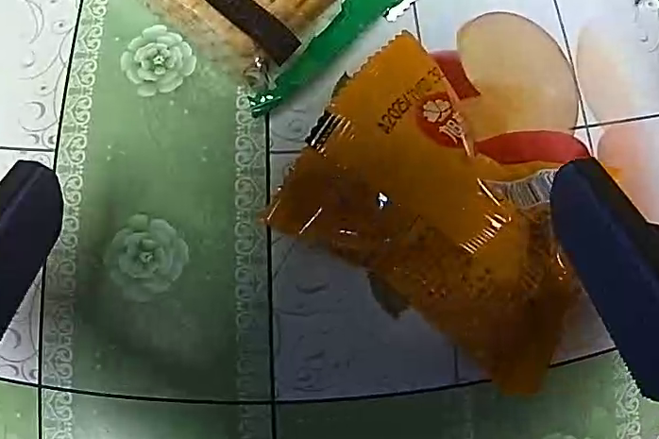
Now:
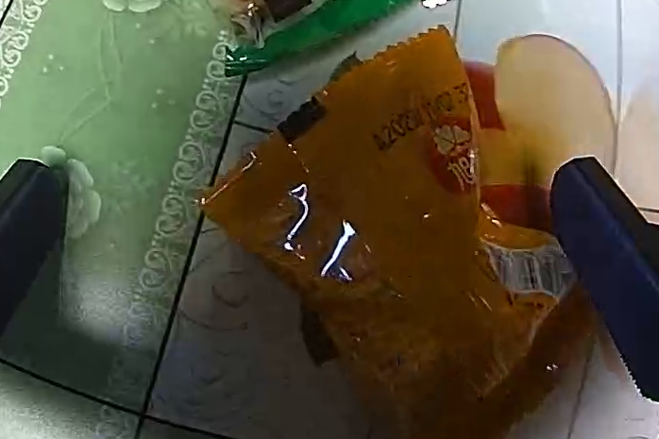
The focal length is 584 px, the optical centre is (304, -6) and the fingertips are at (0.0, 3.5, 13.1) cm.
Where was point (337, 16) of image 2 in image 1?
[323, 48]
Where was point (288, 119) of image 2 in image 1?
[311, 134]
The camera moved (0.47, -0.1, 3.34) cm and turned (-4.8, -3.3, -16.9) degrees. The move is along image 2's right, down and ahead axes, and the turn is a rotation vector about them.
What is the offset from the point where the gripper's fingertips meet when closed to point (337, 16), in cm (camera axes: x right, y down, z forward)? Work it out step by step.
Match in image 1: (323, 48)
Lens distortion: small
With the camera's turn undone = (323, 48) rotated by (4.8, 3.3, 16.9) degrees = (347, 8)
Disparity in x = 347 - 337 = 10 px
Pixels from centre = 347 - 304 = 43 px
Depth = (focal length * move right - pixels from centre * move ahead) / disparity = (584 * 0.47 - 43 * 3.34) / 10 = (274.48 - 143.62) / 10 = 130.86 / 10 = 13.1 cm
Right of the camera = (x - centre x) * depth / focal length = (337 - 304) * 13.1 / 584 = 0.7 cm
Down from the camera = (y - centre y) * depth / focal length = (16 - (-6)) * 13.1 / 584 = 0.5 cm
Offset = (right, down, depth) - fingertips = (0.7, 0.5, 13.1) - (0.0, 3.5, 13.1) = (0.7, -3.0, 0.0) cm
Is that point where the fingertips would close? no
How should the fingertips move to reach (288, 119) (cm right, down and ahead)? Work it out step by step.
Match in image 1: (311, 134)
Lens distortion: small
With the camera's turn undone = (311, 134) rotated by (4.8, 3.3, 16.9) degrees = (311, 85)
Disparity in y = 85 - 119 = -34 px
Pixels from centre = 85 - (-6) = 91 px
Depth = (focal length * move down - pixels from centre * move ahead) / disparity = (584 * (-0.1) - 91 * 3.34) / (-34) = (-58.4 - 303.94) / (-34) = -362.34 / (-34) = 10.7 cm
Right of the camera = (x - centre x) * depth / focal length = (288 - 304) * 10.7 / 584 = -0.3 cm
Down from the camera = (y - centre y) * depth / focal length = (119 - (-6)) * 10.7 / 584 = 2.3 cm
Offset = (right, down, depth) - fingertips = (-0.3, 2.3, 10.7) - (0.0, 3.5, 13.1) = (-0.3, -1.2, -2.4) cm
Is that point where the fingertips would close? maybe
